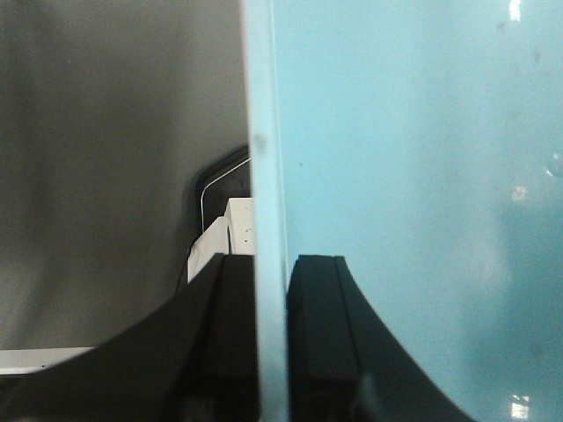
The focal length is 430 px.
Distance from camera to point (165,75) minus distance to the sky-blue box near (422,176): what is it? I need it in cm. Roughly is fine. Just about 81 centimetres.
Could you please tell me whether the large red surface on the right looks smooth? It's light blue, not red, and looks smooth.
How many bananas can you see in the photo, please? There are no bananas in the photo.
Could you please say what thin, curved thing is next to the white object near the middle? A black, cable-like strip is next to the white object.
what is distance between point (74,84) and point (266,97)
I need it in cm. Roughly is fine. Roughly 100 centimetres in a straight line.
